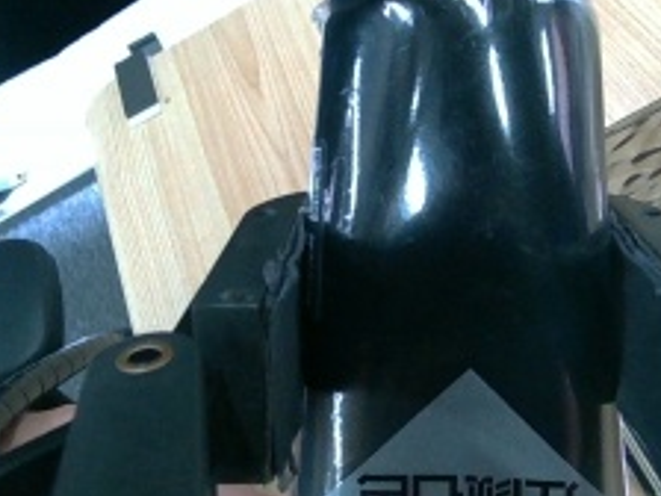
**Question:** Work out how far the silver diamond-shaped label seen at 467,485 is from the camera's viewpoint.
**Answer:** approximately 7.9 centimetres

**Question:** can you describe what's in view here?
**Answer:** a shiny black bottle-like object with a grey pointed label sits between the dark jaws of a gripper. behind it is a light wood-grain surface with a small dark and white item near its edge. there's a blue-grey area off to the left and a patterned brownish surface on the right.

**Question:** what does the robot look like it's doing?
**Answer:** gripping a black bottle

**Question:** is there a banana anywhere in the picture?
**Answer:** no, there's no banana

